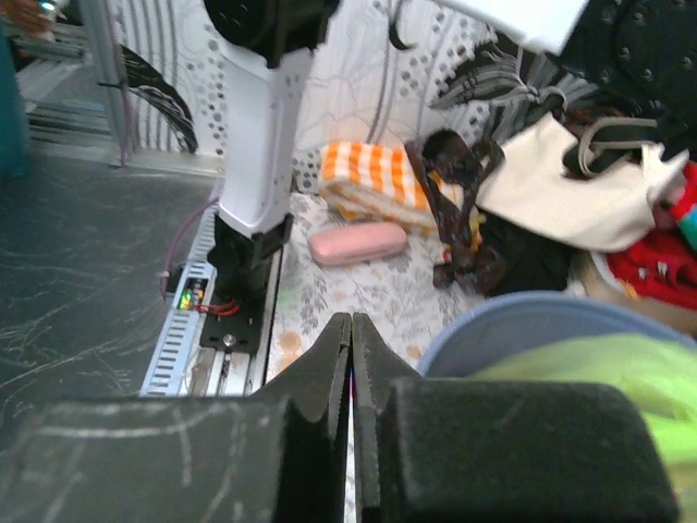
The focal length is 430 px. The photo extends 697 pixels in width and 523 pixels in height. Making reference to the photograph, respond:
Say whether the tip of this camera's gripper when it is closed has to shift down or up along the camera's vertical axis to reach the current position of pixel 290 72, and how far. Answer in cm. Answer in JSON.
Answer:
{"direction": "up", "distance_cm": 17.6}

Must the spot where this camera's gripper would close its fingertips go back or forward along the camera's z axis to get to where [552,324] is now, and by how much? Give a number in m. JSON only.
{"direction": "forward", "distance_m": 0.132}

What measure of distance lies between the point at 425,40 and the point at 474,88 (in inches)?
4.86

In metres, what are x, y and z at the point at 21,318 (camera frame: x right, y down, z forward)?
(-0.397, 0.062, 0.504)

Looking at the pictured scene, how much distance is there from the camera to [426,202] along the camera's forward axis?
2.304ft

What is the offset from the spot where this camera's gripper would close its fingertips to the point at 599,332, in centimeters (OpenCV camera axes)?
(16.8, 2.6, 13.3)

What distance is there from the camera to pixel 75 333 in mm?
501

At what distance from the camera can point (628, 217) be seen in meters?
0.573

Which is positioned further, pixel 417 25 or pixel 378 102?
pixel 378 102

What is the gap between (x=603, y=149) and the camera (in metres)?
0.674

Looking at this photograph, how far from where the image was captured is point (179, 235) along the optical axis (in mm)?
616

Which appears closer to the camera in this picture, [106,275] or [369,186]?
[106,275]

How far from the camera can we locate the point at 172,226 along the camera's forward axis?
25.85 inches

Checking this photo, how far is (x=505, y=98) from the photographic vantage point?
29.39 inches

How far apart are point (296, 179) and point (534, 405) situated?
0.811 m

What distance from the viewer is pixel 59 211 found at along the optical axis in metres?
0.636

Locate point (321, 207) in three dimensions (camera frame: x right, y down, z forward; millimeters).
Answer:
(-51, -107, 758)

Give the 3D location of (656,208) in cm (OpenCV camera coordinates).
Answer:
(45.8, -8.8, 62.6)

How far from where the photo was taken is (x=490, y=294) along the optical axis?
0.641 m

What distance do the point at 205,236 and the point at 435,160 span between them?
411 millimetres

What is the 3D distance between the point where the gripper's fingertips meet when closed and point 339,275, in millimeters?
501

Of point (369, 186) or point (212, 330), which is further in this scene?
point (369, 186)

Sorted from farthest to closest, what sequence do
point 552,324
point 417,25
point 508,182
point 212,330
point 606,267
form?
point 508,182 → point 417,25 → point 606,267 → point 212,330 → point 552,324

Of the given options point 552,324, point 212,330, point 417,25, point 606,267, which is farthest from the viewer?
point 417,25

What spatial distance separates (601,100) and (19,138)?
0.982 metres

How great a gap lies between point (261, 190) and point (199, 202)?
331mm

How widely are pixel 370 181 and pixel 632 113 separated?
0.492 meters
